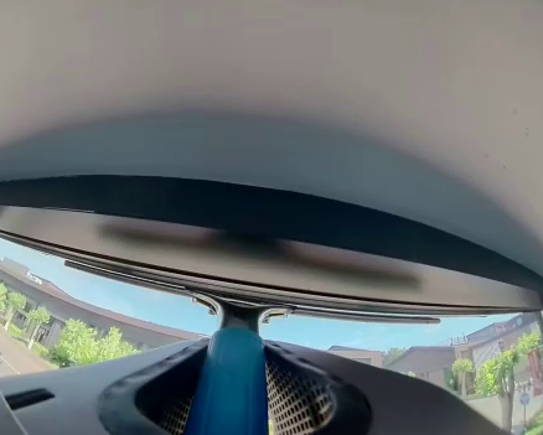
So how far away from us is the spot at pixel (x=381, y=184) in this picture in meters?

0.152 m

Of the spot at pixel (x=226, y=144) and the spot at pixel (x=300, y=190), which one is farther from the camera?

The spot at pixel (x=300, y=190)

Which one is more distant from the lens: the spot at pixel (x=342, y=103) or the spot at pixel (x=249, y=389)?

The spot at pixel (x=342, y=103)

